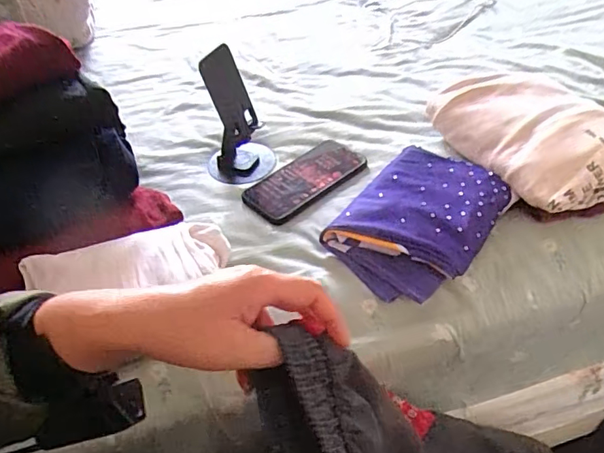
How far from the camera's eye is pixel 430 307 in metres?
0.52

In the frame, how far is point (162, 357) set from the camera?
296 mm

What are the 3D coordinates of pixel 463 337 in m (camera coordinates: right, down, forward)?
(0.166, 0.115, 0.520)

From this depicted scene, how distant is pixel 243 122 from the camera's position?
2.205ft

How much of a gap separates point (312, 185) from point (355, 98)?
0.770ft

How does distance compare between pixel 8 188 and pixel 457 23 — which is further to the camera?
pixel 457 23

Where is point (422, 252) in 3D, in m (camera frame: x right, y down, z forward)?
(0.128, 0.028, 0.541)

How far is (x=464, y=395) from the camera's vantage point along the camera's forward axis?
604 mm

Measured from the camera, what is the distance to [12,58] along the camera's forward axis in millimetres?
538

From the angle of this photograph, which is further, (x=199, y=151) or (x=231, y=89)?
(x=199, y=151)

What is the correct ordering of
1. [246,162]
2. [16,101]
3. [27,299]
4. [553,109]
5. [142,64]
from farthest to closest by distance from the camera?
[142,64]
[246,162]
[553,109]
[16,101]
[27,299]

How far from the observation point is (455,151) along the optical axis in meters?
0.69

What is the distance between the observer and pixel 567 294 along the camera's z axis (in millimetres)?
545

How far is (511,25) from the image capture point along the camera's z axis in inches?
40.17

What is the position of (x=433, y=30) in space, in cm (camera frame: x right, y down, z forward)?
(26.0, -38.8, 103.0)

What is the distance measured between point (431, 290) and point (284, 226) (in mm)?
189

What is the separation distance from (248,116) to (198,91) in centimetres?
25.2

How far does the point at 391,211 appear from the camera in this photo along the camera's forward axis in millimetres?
567

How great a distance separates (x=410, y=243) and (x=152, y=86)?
0.60 meters

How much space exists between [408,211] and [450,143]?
0.577 ft

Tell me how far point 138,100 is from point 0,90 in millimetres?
353

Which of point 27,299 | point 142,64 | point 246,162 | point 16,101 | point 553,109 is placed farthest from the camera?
point 142,64

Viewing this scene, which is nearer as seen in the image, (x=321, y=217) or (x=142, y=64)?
(x=321, y=217)
